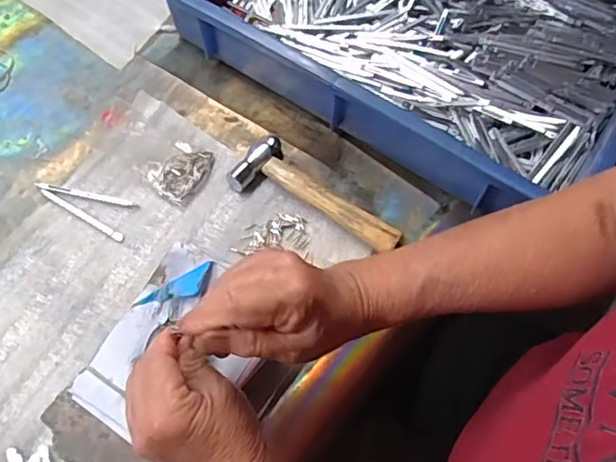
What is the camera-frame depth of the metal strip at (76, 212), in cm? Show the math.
Edge pixels: (40, 190), (123, 240)
True span across the view ≈ 8.3 cm
Span in pixels = √((123 − 40)² + (240 − 190)²) = 97 px
Focal length ≈ 550 px
Depth = focal length × true span / span in pixels = 550 × 8.3 / 97 = 47.1 cm
